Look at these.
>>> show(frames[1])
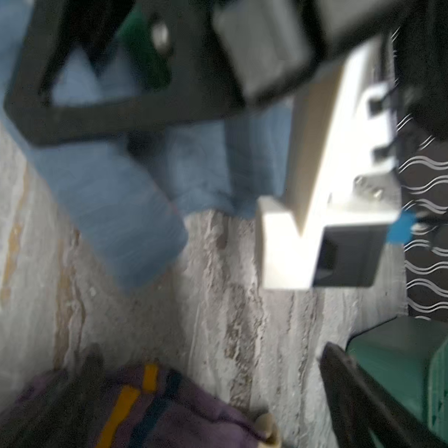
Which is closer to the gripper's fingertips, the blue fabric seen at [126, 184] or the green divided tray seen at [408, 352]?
The blue fabric
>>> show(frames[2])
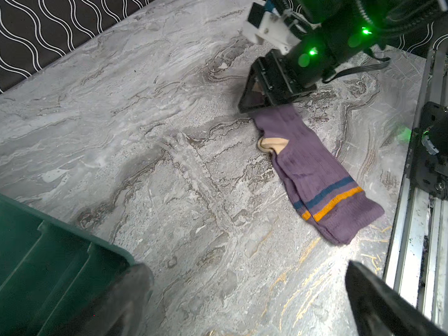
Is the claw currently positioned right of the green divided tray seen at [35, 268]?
Yes
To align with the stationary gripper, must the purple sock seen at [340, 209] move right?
No
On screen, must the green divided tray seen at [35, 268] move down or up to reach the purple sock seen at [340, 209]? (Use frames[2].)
Up
